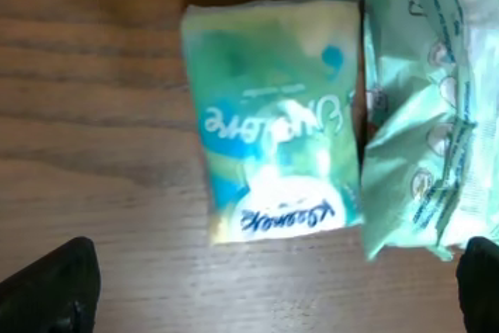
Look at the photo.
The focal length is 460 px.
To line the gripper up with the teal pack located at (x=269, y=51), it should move 0.001 m to the left and 0.030 m up.
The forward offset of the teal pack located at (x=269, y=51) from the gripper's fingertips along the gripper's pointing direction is 0.048 m.
